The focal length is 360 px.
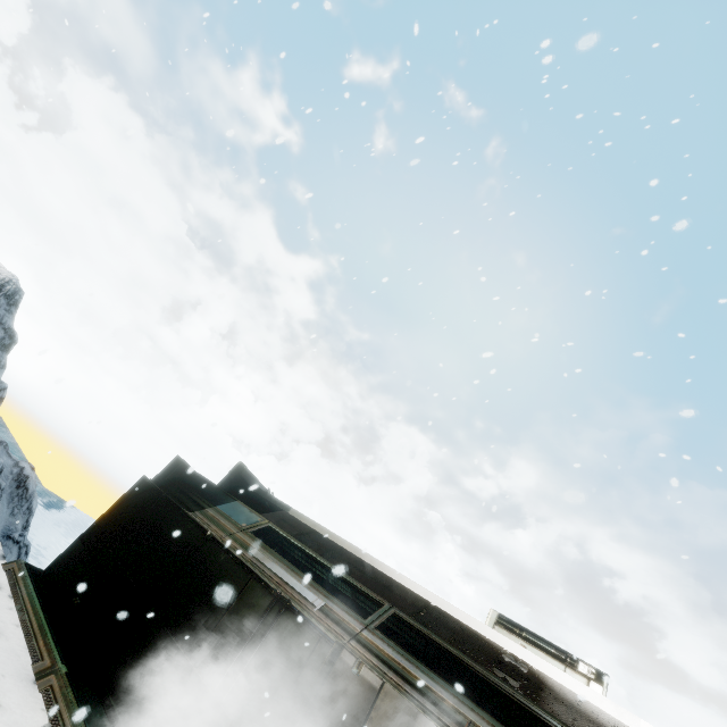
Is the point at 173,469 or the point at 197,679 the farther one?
the point at 173,469

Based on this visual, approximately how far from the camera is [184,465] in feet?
34.6

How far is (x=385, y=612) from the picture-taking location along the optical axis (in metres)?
6.24

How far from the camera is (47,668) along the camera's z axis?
5.74 meters

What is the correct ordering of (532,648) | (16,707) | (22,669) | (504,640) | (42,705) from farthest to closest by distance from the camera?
(532,648)
(504,640)
(22,669)
(42,705)
(16,707)

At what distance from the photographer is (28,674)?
5.56 m

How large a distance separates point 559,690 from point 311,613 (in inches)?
171

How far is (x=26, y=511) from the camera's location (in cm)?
1194

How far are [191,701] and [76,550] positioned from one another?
17.4ft

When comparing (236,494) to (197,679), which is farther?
(236,494)

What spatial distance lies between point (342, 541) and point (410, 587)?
2221 mm

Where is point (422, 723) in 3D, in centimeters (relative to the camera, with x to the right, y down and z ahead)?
(65, 400, 404)

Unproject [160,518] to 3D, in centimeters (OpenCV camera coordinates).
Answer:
(-466, 356, 835)

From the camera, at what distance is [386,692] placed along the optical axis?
4.51 metres

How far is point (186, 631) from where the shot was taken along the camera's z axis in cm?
615

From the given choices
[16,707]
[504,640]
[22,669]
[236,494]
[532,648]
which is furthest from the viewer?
[236,494]

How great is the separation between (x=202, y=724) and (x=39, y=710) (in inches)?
90.8

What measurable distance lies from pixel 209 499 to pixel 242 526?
1.62 meters

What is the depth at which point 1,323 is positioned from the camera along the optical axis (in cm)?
1084

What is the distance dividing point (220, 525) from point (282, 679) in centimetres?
379

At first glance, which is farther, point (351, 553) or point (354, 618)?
point (351, 553)

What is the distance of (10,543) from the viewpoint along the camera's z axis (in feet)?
34.7

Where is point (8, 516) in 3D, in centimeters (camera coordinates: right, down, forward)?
(-1102, 474, 1128)
